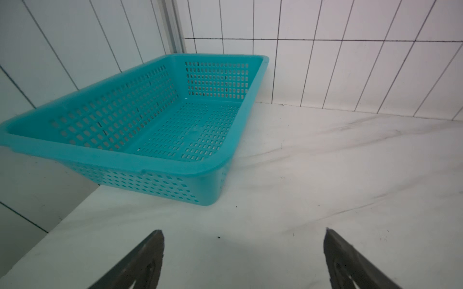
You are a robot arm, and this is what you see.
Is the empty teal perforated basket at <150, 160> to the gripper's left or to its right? Left
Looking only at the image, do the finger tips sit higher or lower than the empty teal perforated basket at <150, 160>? Lower
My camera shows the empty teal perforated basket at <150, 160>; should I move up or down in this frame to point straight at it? Up
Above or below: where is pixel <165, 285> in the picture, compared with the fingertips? Below
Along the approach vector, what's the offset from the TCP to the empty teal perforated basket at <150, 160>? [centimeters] 4 centimetres
